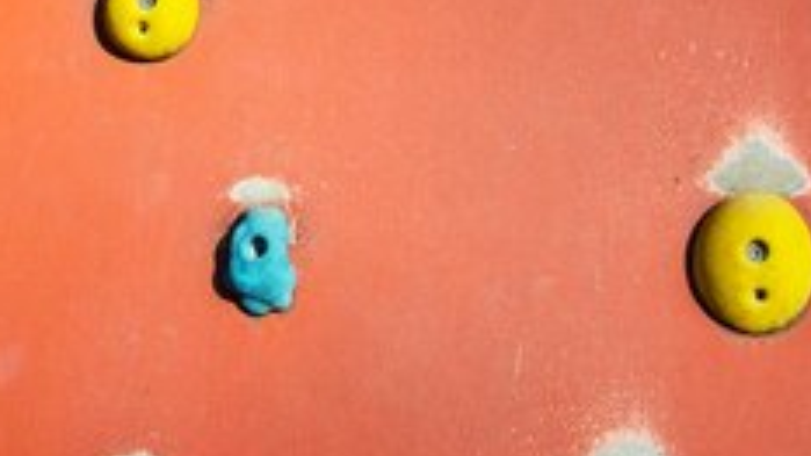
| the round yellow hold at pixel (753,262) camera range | 2.30 metres. |
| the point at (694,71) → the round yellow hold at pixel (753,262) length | 0.18 metres. |
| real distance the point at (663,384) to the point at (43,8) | 0.67 metres. |
